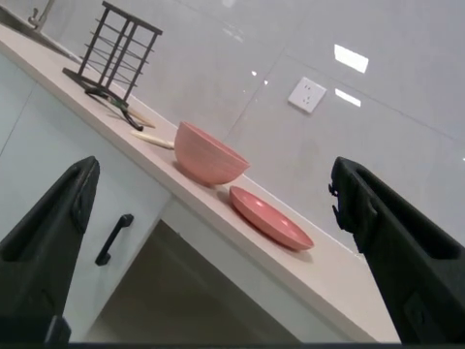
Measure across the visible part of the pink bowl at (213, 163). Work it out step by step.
Real size ≈ 12.0 cm
Endpoints: (176, 139), (235, 177)
Size in the image = √((235 − 176)² + (177 − 139)²) = 70 px
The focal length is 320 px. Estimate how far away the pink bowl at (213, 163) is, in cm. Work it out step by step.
Depth = focal length × real size / size in the image = 320 × 12.0 / 70 = 54.9 cm
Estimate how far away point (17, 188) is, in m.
0.655
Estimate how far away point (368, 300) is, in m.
0.515
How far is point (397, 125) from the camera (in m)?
0.857
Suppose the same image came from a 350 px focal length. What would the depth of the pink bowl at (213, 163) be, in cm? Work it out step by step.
Depth = focal length × real size / size in the image = 350 × 12.0 / 70 = 60.0 cm
